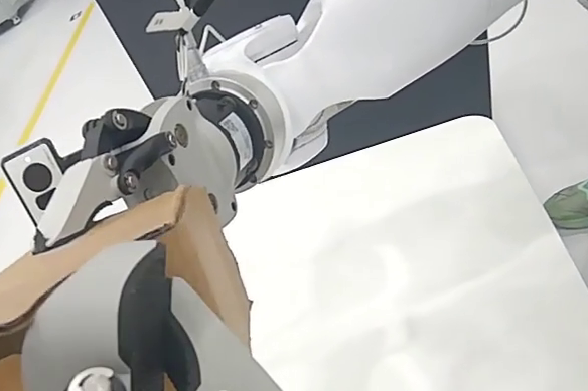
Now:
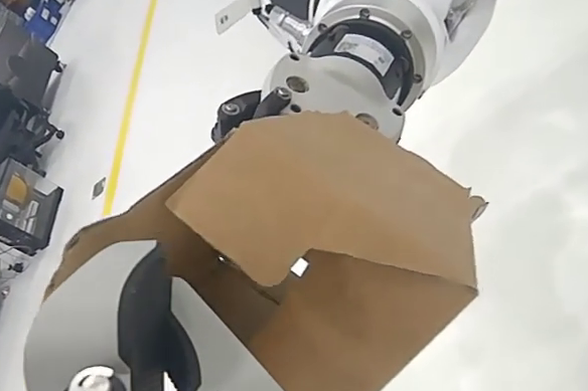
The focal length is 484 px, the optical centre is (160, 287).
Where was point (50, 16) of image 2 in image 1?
out of view
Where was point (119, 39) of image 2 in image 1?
[16, 97]
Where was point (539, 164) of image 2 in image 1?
[362, 298]
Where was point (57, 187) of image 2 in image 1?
out of view
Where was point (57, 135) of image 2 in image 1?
out of view
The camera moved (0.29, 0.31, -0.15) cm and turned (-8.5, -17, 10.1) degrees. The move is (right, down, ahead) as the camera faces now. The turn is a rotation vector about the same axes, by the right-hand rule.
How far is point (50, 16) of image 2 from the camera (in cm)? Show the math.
In image 1: out of view, so can't triangulate
Depth by eye ≈ 579.8 cm
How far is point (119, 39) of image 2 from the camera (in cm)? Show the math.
In image 1: (16, 97)
Lens distortion: small
Corrected for the turn = (16, 97) rotated by (8.5, 17, -10.1) degrees = (121, 38)
Shift in x = 121 - 119 = 2 px, too small to triangulate
Depth by eye ≈ 367.9 cm
